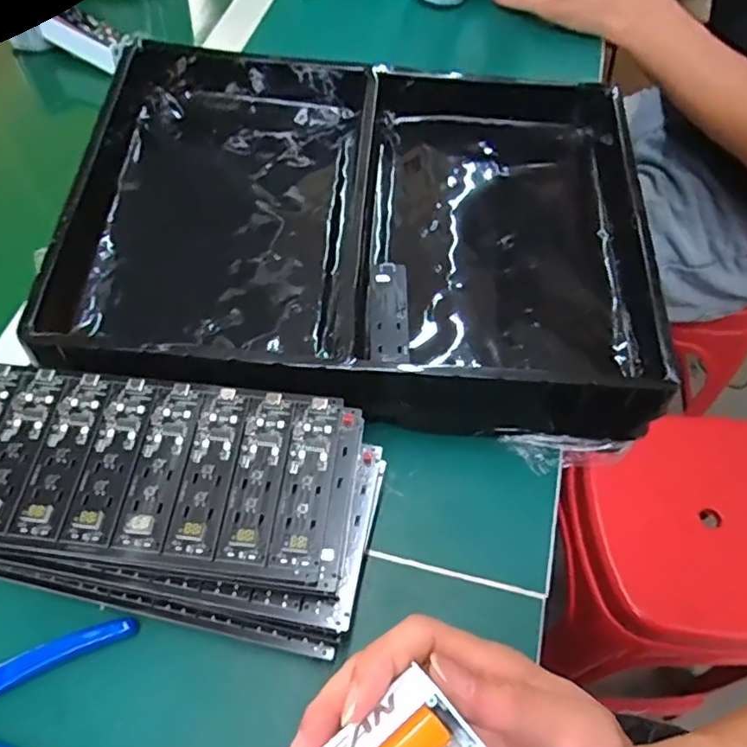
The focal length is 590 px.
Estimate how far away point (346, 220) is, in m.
0.390
